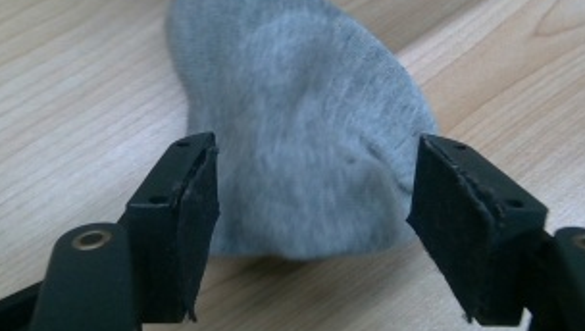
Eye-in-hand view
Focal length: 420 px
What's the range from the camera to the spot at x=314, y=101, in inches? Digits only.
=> 6
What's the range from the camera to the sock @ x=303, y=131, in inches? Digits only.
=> 6
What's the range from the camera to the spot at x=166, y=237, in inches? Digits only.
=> 3
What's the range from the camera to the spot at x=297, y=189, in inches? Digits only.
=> 5
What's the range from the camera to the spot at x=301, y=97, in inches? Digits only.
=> 6
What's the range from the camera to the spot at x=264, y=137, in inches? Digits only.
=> 5
